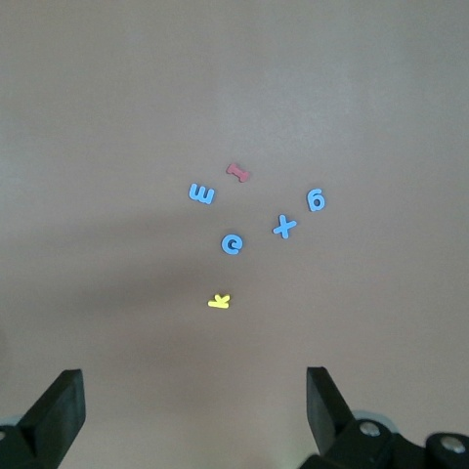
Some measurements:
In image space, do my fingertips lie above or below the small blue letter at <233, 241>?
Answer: Below
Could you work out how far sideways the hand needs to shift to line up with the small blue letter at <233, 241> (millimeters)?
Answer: 34 mm right
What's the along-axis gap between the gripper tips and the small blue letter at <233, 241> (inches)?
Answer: About 17.3 in
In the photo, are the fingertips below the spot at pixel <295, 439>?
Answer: No
